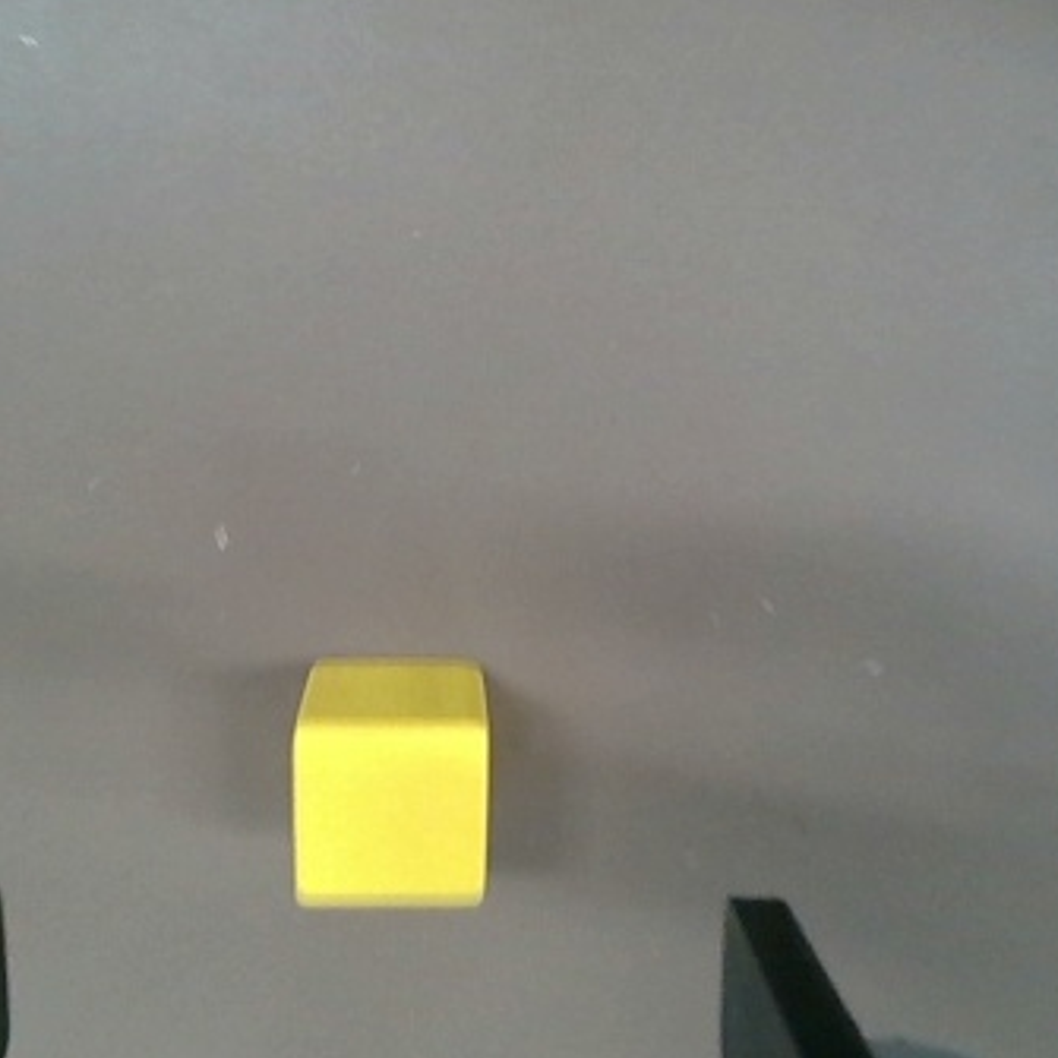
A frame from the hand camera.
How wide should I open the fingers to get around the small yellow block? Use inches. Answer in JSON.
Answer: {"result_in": 2}
